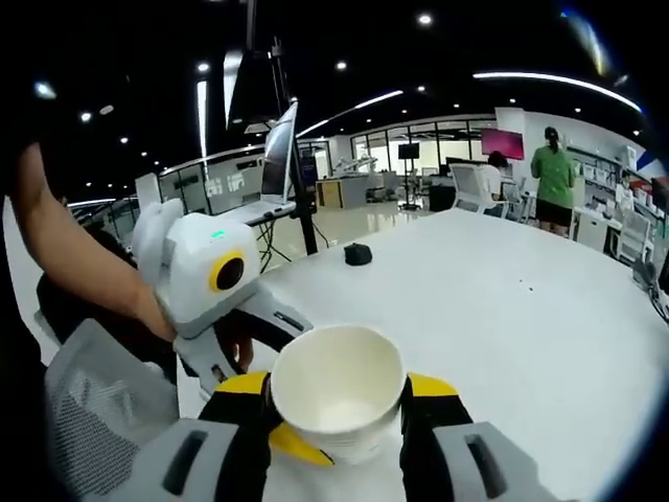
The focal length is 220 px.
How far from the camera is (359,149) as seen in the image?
5381 millimetres

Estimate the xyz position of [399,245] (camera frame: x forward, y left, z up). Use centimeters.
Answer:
(59.9, -18.0, 7.0)

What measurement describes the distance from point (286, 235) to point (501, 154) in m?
3.492

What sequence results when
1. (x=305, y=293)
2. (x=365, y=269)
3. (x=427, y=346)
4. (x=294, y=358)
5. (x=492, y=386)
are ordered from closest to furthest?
(x=294, y=358) → (x=492, y=386) → (x=427, y=346) → (x=305, y=293) → (x=365, y=269)

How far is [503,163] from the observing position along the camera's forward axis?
6.337 feet

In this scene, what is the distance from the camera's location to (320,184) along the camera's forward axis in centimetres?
516.1

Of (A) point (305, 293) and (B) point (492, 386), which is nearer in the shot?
(B) point (492, 386)

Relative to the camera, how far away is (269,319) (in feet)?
0.557

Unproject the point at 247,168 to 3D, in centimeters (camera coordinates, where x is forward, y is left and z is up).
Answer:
(518.0, 239.8, 274.7)

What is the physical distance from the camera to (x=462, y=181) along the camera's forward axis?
5.628ft

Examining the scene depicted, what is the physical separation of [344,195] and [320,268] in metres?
4.580

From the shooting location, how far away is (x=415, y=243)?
602 millimetres

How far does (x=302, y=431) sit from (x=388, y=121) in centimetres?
634.6

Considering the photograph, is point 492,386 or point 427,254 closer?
point 492,386

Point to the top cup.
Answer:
(340, 403)

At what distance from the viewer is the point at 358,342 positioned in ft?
0.416

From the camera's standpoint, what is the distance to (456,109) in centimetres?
361.2

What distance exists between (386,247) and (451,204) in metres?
3.684
